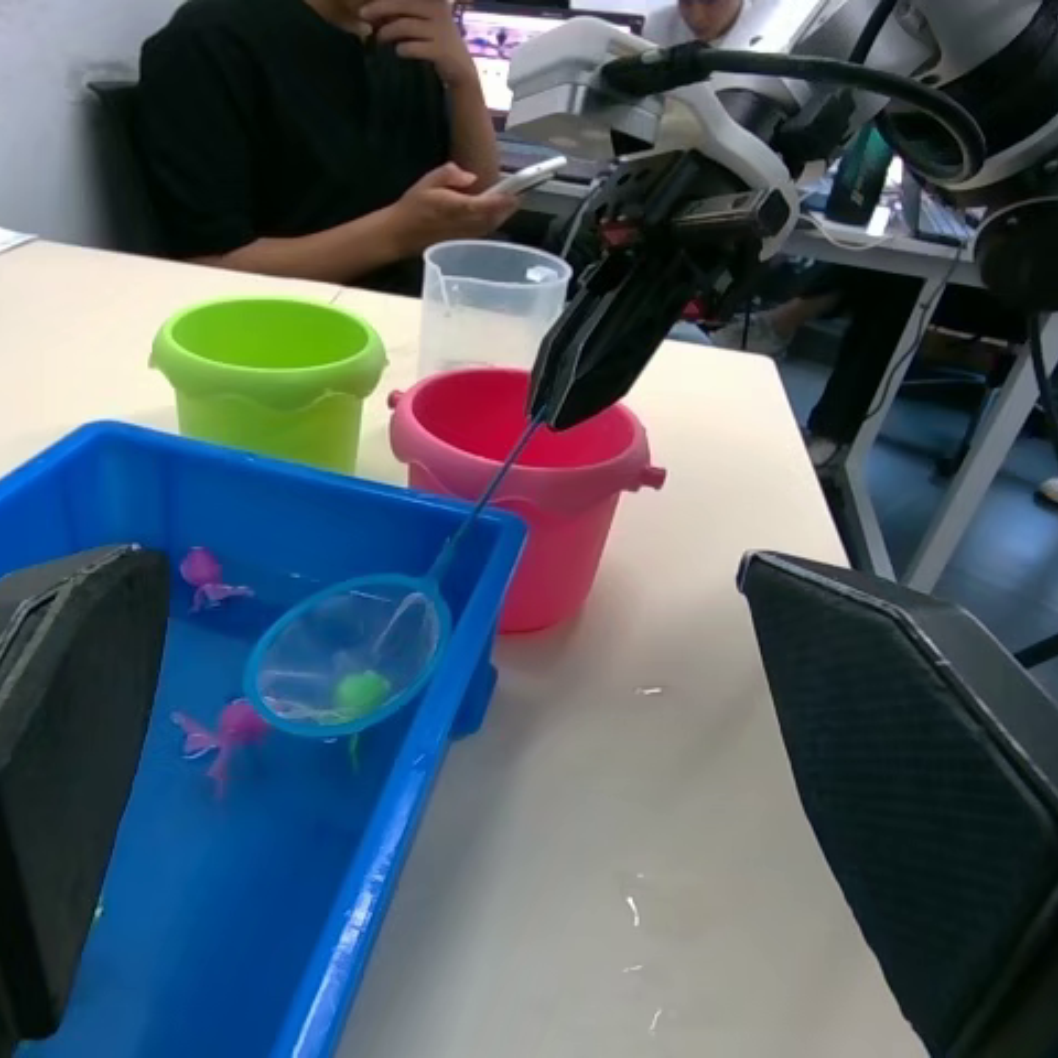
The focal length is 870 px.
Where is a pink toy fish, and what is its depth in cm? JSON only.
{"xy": [201, 571], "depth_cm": 39.6}
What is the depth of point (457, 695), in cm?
25.8
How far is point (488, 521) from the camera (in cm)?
33.8
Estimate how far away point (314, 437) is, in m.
0.437
